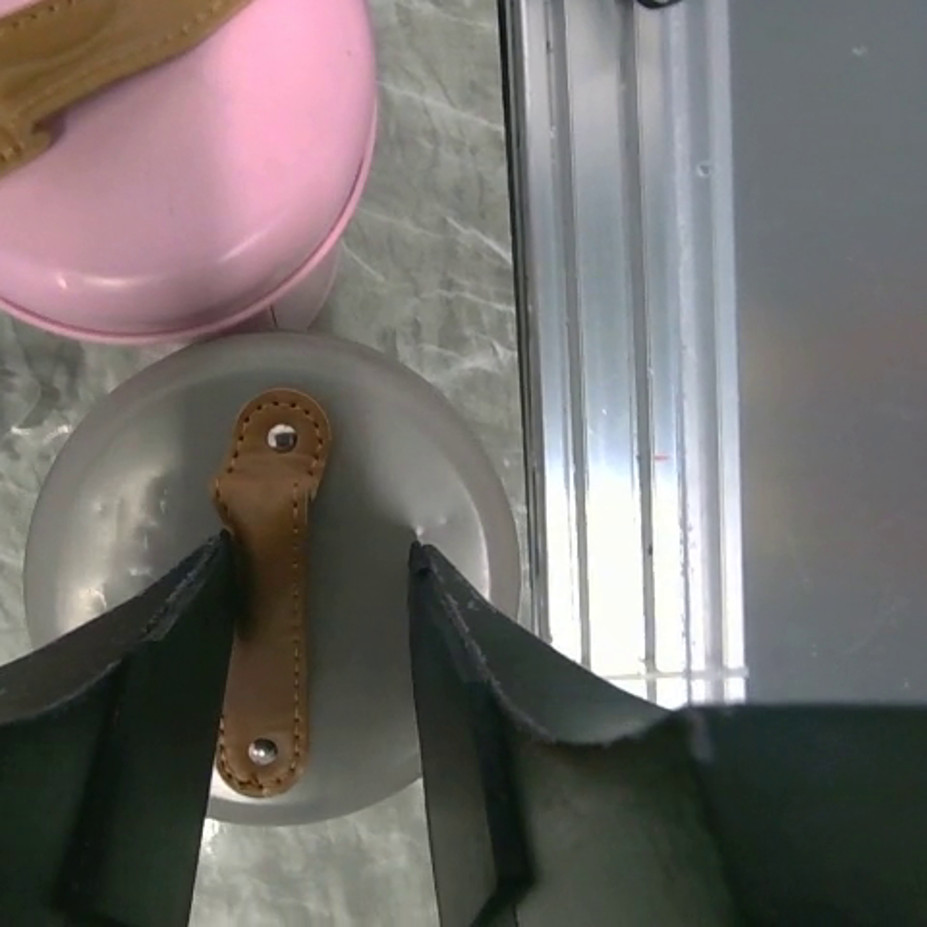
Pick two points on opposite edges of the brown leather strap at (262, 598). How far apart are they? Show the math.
Physical size ≈ 8.0 cm
Edge pixels: (248, 794), (277, 392)
Apparent size = √((277 - 248)² + (794 - 392)²) = 403 px
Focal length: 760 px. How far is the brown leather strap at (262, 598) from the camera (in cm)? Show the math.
Depth = focal length × physical size / apparent size = 760 × 8.0 / 403 = 15.1 cm
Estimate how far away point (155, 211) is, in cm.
14.5
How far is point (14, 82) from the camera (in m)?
0.133
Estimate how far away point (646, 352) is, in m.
0.321
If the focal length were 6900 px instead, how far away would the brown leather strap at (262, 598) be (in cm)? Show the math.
Depth = focal length × physical size / apparent size = 6900 × 8.0 / 403 = 137.0 cm
